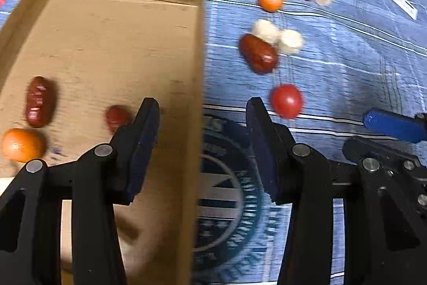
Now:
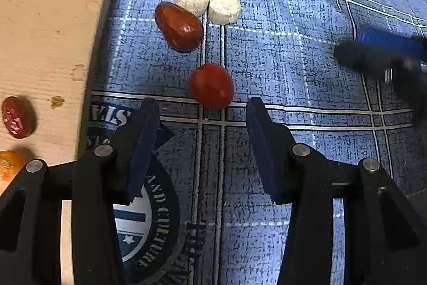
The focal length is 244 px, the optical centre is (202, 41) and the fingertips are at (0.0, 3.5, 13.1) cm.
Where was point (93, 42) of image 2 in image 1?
[192, 63]
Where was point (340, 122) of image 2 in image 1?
[372, 131]
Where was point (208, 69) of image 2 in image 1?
[287, 89]
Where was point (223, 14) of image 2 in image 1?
[290, 46]
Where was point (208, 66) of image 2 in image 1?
[287, 86]
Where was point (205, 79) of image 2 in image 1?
[286, 96]
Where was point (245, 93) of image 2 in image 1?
[307, 107]
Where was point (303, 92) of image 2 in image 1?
[347, 108]
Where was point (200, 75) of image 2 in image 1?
[281, 93]
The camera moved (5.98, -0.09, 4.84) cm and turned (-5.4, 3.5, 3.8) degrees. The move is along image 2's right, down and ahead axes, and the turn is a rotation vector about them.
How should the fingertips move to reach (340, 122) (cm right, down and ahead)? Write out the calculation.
In image 1: (372, 131)
Lens distortion: too large to triangulate
Estimated depth ≈ 17.0 cm
Right of the camera ≈ 11.3 cm
Down from the camera ≈ 6.7 cm
Offset = (right, down, depth) − fingertips = (11.3, 6.7, 17.0) − (0.0, 3.5, 13.1) = (11.3, 3.2, 3.9) cm
Between the fingers? no
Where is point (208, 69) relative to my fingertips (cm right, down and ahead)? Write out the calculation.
In image 1: (287, 89)
Lens distortion: too large to triangulate
Estimated depth ≈ 15.7 cm
Right of the camera = (x − centre x) × depth / focal length = (208 − 202) × 15.7 / 244 = 0.4 cm
Down from the camera = (y − centre y) × depth / focal length = (69 − 41) × 15.7 / 244 = 1.8 cm
Offset = (right, down, depth) − fingertips = (0.4, 1.8, 15.7) − (0.0, 3.5, 13.1) = (0.4, -1.7, 2.6) cm
Between the fingers? no
